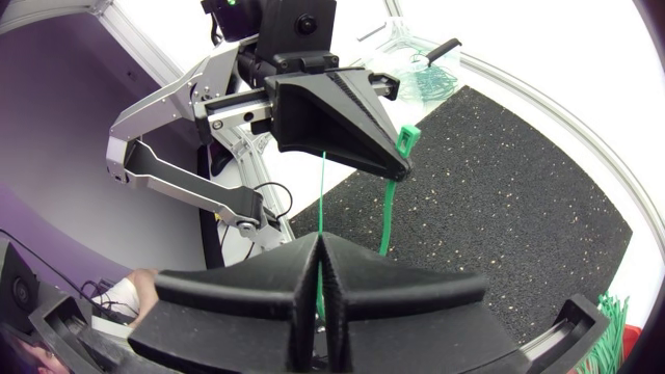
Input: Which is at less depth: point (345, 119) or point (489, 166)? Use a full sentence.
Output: Comparing point (345, 119) with point (489, 166), the nearer to the camera is point (345, 119).
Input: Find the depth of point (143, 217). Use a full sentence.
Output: From the lens, point (143, 217) is about 124.3 cm away.
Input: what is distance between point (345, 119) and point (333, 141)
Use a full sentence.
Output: In the real scene, point (345, 119) and point (333, 141) are separated by 2.5 cm, point to point.
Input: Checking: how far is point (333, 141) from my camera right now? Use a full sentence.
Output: Point (333, 141) appears at a camera distance of 14.0 cm.
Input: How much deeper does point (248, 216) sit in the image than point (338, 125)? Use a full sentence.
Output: The camera's distance to point (248, 216) is greater than its distance to point (338, 125) by 30.1 cm.
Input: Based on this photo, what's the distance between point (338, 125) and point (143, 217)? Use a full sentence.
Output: In the real scene, point (338, 125) and point (143, 217) are separated by 167.6 cm, point to point.
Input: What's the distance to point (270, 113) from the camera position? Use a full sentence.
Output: The depth of point (270, 113) is 14.5 cm.
